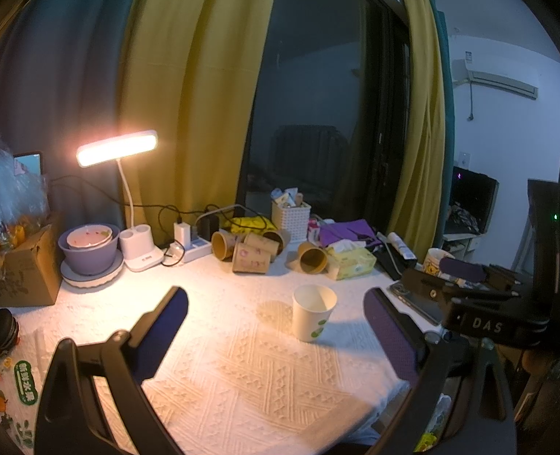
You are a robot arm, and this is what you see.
Which has the lower depth value, the point at column 429, row 67 or the point at column 219, row 193? Use a full sentence. Checking the point at column 429, row 67 against the point at column 219, row 193, the one with less depth is the point at column 219, row 193.
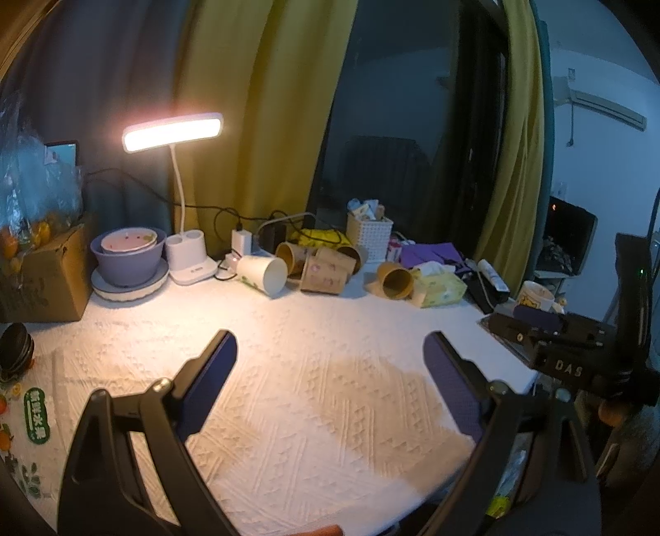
Which has the lower depth value, the point at column 486, row 253 or the point at column 507, row 297? Use a full sentence. Checking the point at column 486, row 253 against the point at column 507, row 297, the one with less depth is the point at column 507, row 297.
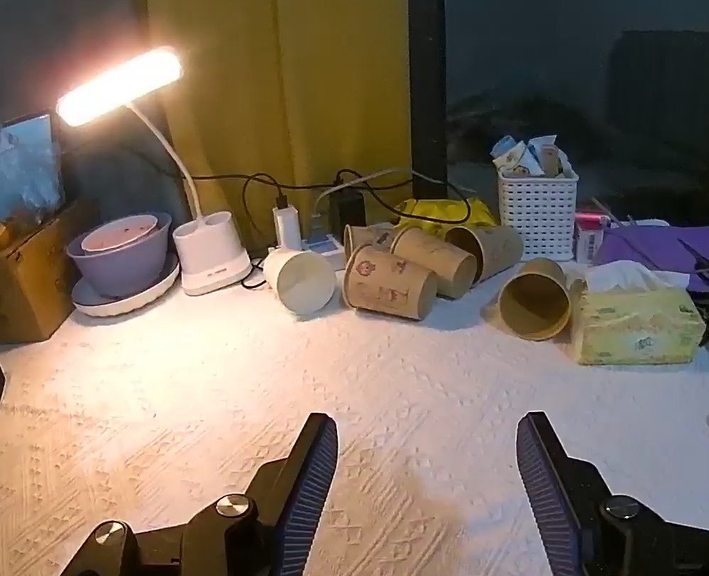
Which has the lower depth value, the point at column 245, row 99 or the point at column 602, row 102? Use a full sentence. Checking the point at column 245, row 99 against the point at column 602, row 102, the one with less depth is the point at column 245, row 99.
